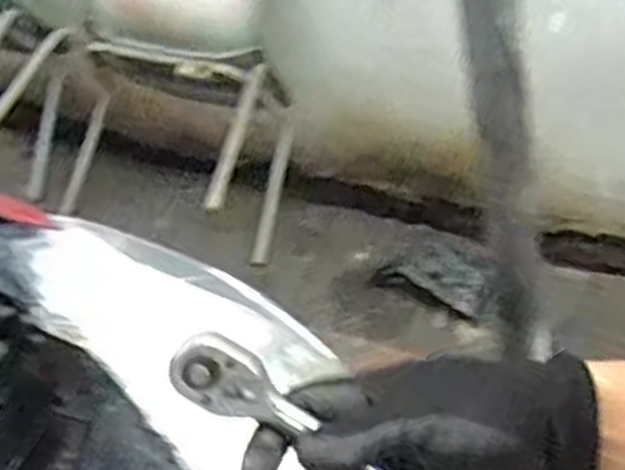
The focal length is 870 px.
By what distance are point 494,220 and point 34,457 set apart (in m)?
1.814

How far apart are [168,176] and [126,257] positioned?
1755 millimetres

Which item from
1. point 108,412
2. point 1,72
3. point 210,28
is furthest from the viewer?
point 1,72

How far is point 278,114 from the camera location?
6.823ft

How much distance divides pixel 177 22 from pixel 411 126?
681 mm

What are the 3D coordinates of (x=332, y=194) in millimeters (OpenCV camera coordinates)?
(56, -112, 2449)

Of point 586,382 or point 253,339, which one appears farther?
point 253,339

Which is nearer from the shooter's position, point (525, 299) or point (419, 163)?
point (525, 299)

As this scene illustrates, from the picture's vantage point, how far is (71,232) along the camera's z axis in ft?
2.261

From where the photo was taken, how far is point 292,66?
223.5 cm

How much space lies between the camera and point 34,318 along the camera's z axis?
618 mm

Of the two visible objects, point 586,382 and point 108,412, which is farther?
point 108,412

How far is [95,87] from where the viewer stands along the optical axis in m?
2.363

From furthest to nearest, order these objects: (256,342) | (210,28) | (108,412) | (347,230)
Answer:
(347,230) → (210,28) → (256,342) → (108,412)

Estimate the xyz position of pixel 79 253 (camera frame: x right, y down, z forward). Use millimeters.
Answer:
(-183, 15, 692)

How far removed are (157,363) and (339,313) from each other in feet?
4.471

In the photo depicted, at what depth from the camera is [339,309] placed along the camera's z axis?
2.038m

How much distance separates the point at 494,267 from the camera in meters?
2.035

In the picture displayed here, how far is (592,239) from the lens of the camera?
7.595ft

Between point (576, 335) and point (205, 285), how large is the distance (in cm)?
141.3

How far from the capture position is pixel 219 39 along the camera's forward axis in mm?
1965

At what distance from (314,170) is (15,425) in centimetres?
179.5

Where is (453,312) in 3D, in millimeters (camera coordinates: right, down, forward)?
(324, 178, 1994)
